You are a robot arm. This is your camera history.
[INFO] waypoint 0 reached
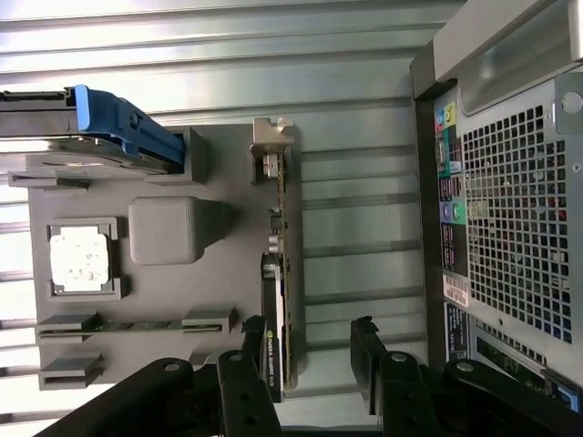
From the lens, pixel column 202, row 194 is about 287 mm away.
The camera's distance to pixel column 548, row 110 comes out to 162 mm.
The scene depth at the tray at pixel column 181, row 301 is 291 mm.
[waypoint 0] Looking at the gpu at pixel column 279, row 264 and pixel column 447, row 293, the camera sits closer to the gpu at pixel column 279, row 264.
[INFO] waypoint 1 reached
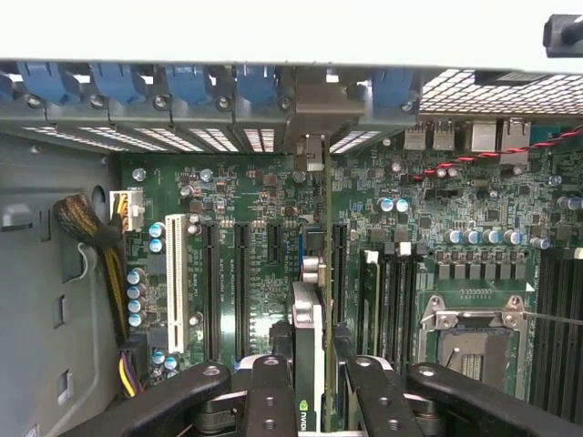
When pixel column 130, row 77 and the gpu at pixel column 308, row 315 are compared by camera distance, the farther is the gpu at pixel column 308, row 315.
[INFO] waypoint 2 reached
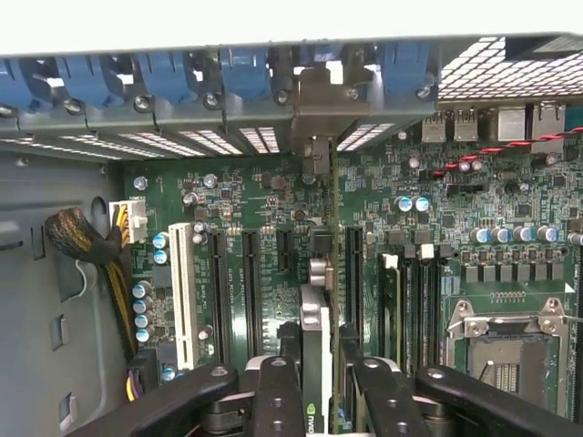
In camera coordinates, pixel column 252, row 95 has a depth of 97 mm.
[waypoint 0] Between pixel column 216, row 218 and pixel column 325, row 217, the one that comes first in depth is pixel column 216, row 218.
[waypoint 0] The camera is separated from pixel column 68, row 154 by 149 mm.
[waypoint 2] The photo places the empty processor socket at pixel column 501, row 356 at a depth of 221 mm.
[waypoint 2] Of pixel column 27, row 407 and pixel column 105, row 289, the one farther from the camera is pixel column 105, row 289.
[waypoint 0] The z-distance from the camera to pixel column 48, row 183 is 245 mm.
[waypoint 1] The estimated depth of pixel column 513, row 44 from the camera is 79 mm.
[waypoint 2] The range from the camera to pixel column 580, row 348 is 221 mm.
